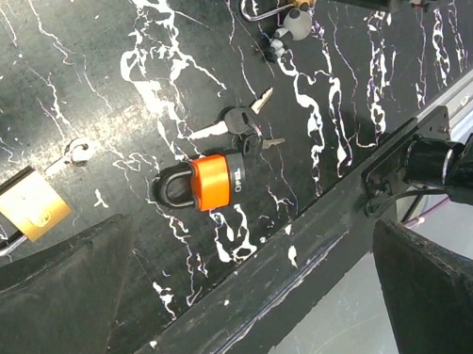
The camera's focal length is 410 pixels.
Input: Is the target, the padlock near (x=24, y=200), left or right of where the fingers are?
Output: Left, no doubt.
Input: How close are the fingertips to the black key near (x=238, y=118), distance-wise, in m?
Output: About 0.208 m from the black key near (x=238, y=118).
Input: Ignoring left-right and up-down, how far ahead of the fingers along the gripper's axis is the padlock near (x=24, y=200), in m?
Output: 0.066 m along the approach axis.
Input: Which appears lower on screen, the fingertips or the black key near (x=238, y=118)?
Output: In the frame, the fingertips appear lower than the black key near (x=238, y=118).
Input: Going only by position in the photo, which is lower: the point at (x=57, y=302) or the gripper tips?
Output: In the photo, the point at (x=57, y=302) appears lower than the gripper tips.
